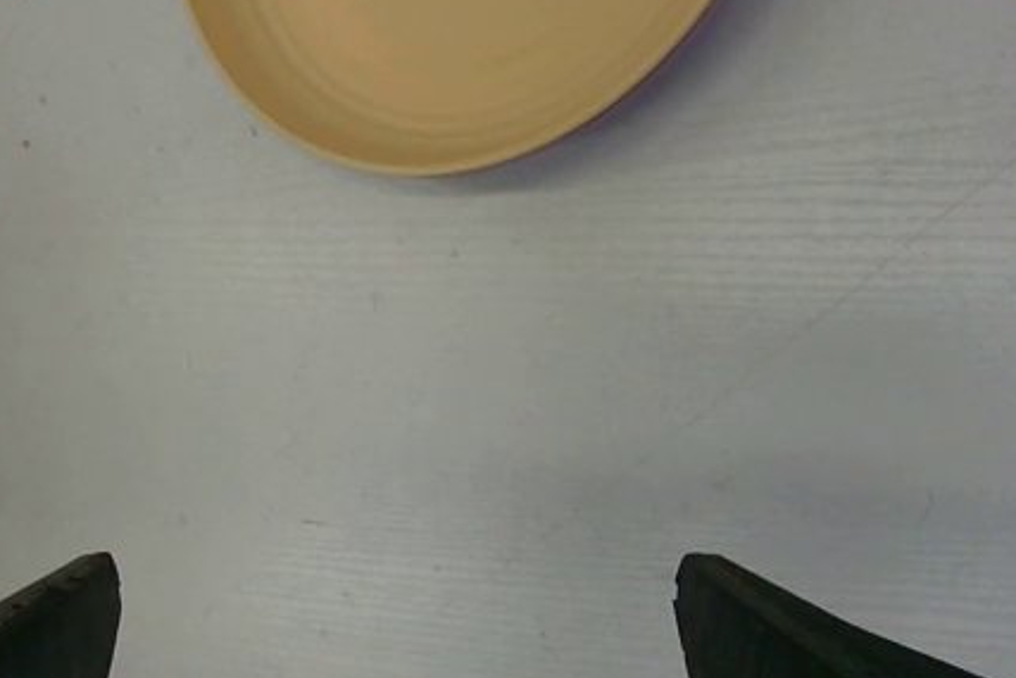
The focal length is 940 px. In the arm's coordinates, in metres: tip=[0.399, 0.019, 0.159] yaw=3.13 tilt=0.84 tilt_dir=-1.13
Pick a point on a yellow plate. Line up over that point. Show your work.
Yellow plate: pixel (427, 15)
Spot straight below the gripper: (627, 453)
Gap right in the picture ~ -0.063 m
Gap up in the picture ~ 0.139 m
Picture right, in the arm's axes = (cos(yaw), sin(yaw)) = (cos(3.13), sin(3.13)) = (-1.000, 0.012)
Picture up, in the arm's axes = (-sin(yaw), cos(yaw)) = (-0.012, -1.000)
Move = gap right * picture right + gap up * picture up = -0.063 * (-1.000, 0.012) + 0.139 * (-0.012, -1.000) = (0.061, -0.140) m
New position = tip + move = (0.399, 0.019) + (0.061, -0.140) = (0.460, -0.121) m
Distance to move = sqrt(0.061**2 + (-0.140)**2) = 0.153 m
Lined up already (within 0.02 m)? 0.153 >= 0.02, so no
